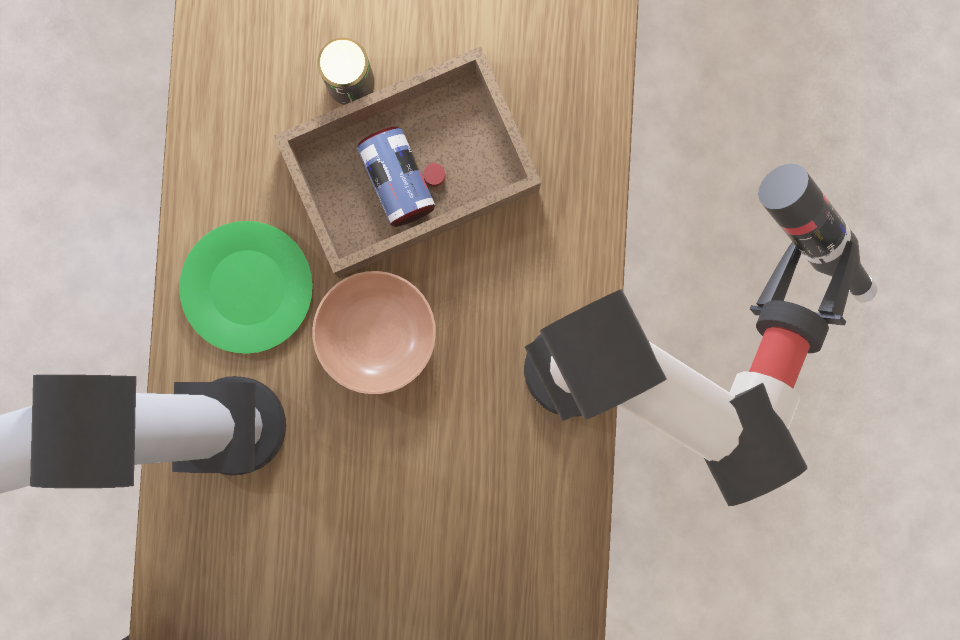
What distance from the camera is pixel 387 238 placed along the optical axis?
1.917 metres

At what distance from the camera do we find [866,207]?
2893mm

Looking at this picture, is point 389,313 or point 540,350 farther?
point 389,313

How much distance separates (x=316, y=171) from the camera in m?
1.995

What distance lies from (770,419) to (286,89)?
0.845m

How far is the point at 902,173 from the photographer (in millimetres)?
2897

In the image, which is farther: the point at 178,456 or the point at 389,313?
the point at 389,313

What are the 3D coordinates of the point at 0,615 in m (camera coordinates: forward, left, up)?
(2.848, 0.941, -0.580)

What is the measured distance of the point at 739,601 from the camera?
2846 millimetres

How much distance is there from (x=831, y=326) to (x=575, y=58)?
1104 mm

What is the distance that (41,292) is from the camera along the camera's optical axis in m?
2.886

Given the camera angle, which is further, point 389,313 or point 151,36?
point 151,36

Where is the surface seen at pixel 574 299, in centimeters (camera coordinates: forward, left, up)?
(198.6, -12.9, 2.8)

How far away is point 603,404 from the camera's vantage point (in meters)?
1.482

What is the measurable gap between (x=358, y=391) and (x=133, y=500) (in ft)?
3.605

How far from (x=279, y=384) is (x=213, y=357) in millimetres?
98

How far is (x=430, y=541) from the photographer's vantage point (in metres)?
1.967

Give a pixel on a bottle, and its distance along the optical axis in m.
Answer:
(812, 224), 1.609 m

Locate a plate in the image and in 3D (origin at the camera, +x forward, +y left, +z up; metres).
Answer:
[245,287], at (1.984, 0.321, 0.044)
